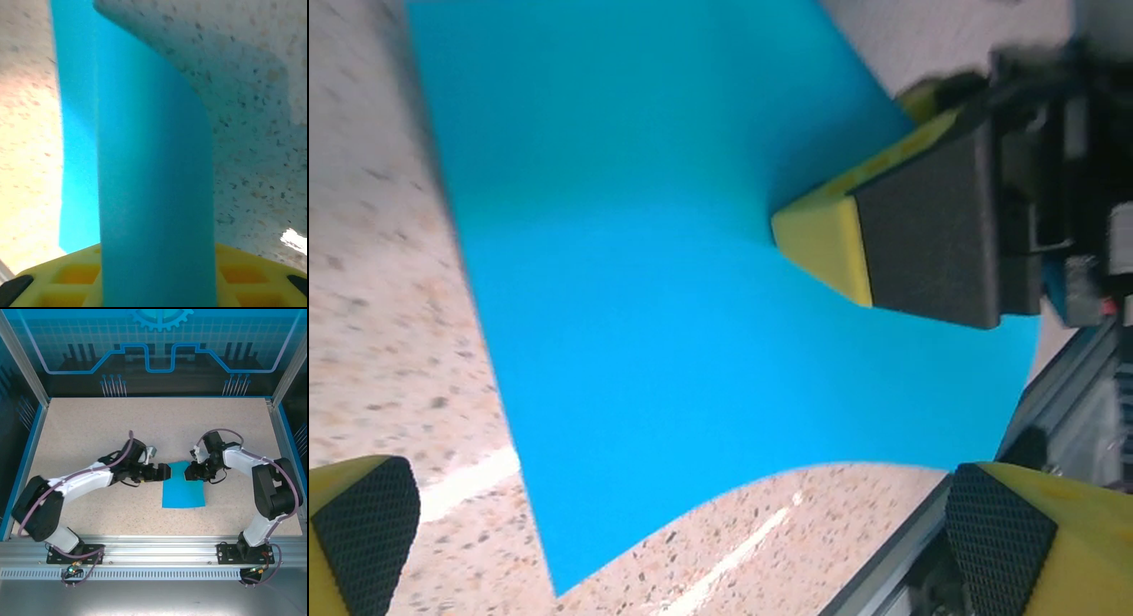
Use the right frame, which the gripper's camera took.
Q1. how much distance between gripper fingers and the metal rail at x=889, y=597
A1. about 12.1 in

